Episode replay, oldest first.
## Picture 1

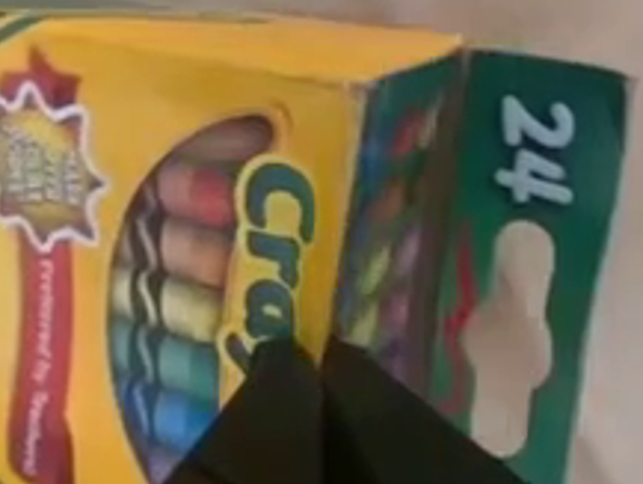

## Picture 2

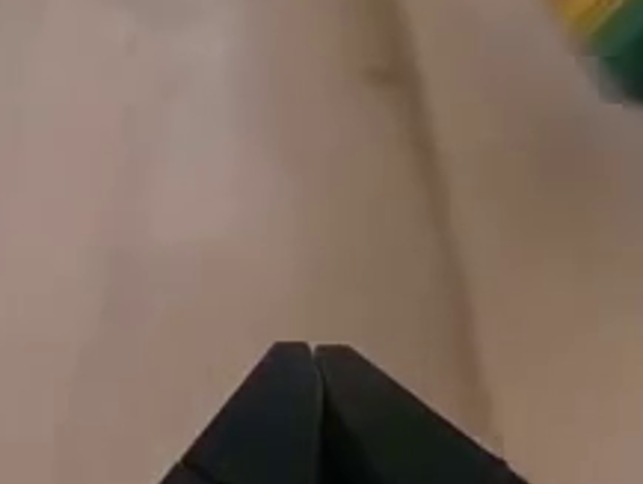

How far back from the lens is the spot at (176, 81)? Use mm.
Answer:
233
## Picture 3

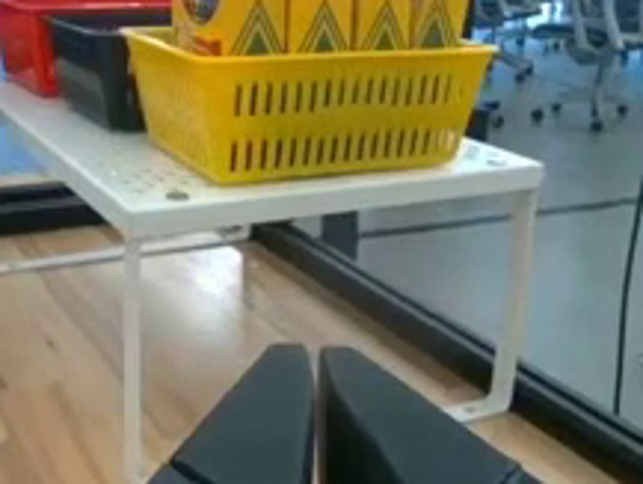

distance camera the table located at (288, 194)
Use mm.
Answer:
412
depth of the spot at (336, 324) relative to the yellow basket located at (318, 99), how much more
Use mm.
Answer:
210
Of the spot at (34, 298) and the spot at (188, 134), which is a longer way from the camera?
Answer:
spot at (34, 298)
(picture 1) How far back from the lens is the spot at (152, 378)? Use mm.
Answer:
117
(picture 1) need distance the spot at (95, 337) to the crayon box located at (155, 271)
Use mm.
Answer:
13
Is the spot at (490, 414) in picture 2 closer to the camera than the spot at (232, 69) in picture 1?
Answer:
No
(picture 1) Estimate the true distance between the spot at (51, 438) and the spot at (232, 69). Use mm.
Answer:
57
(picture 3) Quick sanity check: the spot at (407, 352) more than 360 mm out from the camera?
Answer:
Yes
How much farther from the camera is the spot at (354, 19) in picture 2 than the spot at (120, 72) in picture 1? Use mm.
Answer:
141
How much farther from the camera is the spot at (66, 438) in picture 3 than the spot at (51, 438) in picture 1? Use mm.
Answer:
345
